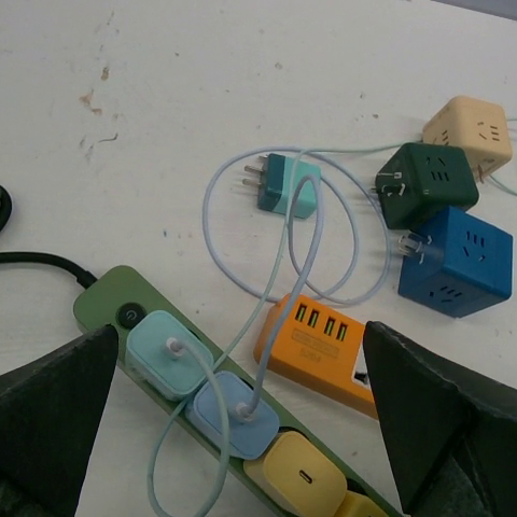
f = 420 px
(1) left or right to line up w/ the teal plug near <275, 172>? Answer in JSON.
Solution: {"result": "right"}
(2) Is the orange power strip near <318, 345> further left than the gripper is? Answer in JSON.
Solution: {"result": false}
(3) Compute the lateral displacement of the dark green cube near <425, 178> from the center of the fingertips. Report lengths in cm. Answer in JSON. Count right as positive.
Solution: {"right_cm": 14}
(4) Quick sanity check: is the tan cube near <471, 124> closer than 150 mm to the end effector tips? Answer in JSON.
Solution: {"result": false}
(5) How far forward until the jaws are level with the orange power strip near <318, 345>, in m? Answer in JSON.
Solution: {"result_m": 0.06}
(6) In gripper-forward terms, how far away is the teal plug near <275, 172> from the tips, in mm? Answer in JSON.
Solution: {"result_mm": 187}
